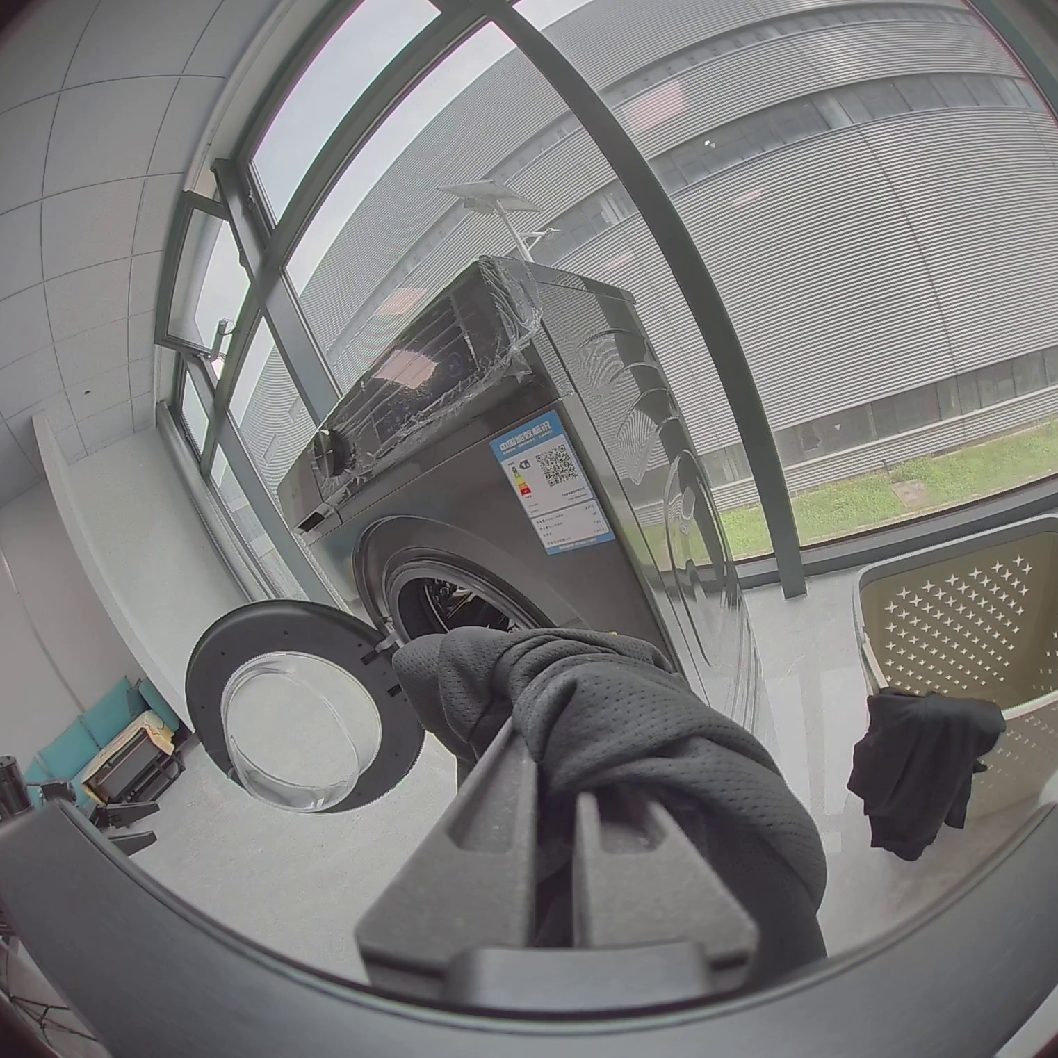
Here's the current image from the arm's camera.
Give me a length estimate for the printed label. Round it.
11 cm

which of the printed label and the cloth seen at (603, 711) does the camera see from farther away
the printed label

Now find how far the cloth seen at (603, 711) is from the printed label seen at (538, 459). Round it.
22 cm

